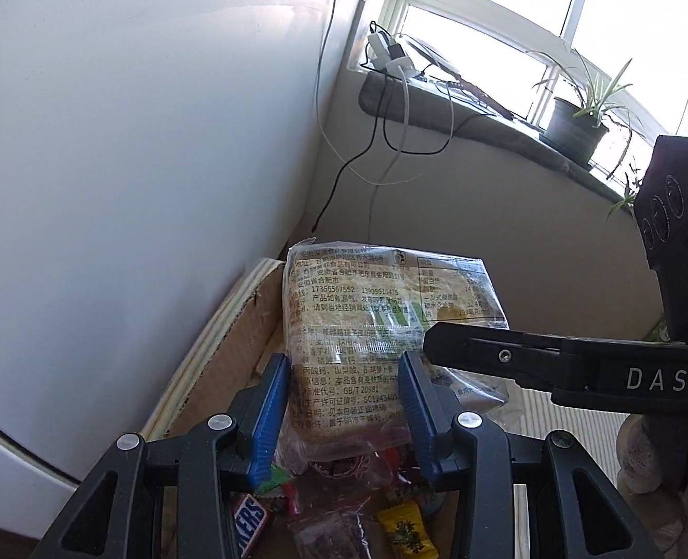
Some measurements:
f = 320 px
how much further is the spot at (423, 119) than the yellow candy packet at (406, 536) from the cam
[millimetres] Approximately 355 millimetres
Quick one: depth of the white cabinet wall at (118, 167)? [millimetres] Approximately 110 millimetres
dist the yellow candy packet at (406, 536) to the spot at (417, 110)? [millimetres] Approximately 581 millimetres
So how far is the spot at (423, 119) from the white cabinet wall at (118, 167)? [millimetres] Approximately 517 millimetres
Let me check the distance from the spot at (607, 183) to the spot at (569, 276). [millimetres] Approximately 244 millimetres
How far apart, point to point, are the spot at (136, 425) and the spot at (89, 356)? [millimetres] Approximately 88 millimetres
What is the distance between the camera and the spot at (607, 183)? [millimetres] Approximately 507 millimetres
Seen from the camera, which is farther off, the spot at (89, 356) or the spot at (417, 110)? The spot at (417, 110)
